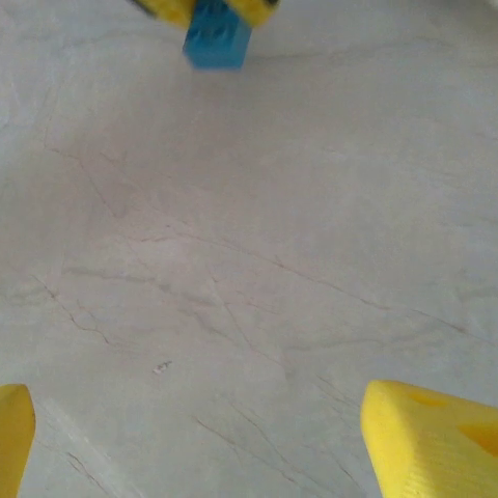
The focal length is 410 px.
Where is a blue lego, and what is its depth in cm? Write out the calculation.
Location: (218, 35)
Edges: (189, 29), (247, 44)
Size in the image = sqrt((247 - 189)^2 + (44 - 29)^2) = 60 px
True size ≈ 3.5 cm
Depth = focal length * true size / size in the image = 410 * 3.5 / 60 = 23.9 cm
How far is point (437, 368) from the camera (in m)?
0.202
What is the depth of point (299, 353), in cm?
22.1
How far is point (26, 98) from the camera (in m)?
0.335
